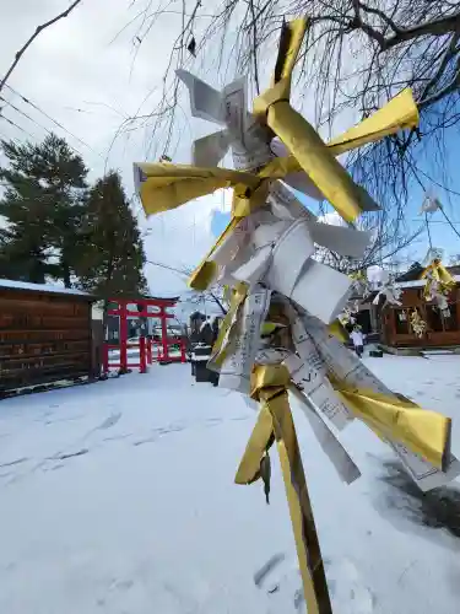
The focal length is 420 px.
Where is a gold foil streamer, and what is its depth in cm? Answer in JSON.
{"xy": [400, 421], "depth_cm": 22.4}
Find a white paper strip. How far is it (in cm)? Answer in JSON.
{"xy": [245, 341], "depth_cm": 25.3}
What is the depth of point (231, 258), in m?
0.272
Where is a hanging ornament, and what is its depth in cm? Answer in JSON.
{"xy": [438, 286], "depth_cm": 121.6}
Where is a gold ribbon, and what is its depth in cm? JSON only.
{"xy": [298, 144], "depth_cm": 24.2}
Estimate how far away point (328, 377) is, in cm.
25.8
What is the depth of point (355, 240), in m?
0.260
